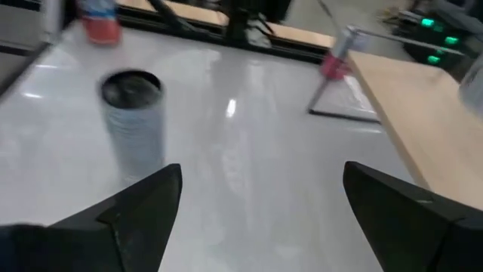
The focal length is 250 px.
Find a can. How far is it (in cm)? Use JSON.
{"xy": [131, 88], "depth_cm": 21.7}
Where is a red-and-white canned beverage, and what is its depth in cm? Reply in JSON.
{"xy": [106, 38], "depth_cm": 47.7}
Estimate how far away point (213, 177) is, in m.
0.357
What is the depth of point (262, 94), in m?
0.508
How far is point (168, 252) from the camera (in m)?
0.281
